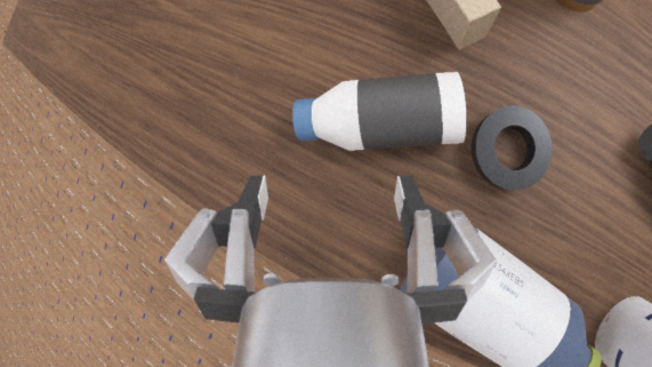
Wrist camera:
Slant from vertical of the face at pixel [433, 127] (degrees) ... 52
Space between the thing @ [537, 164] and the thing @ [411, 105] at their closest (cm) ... 1.1
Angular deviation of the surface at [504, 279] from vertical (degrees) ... 53
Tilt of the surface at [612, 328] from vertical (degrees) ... 0
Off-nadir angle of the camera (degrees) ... 14
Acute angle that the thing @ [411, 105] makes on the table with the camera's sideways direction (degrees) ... 3
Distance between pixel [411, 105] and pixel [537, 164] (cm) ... 10.4
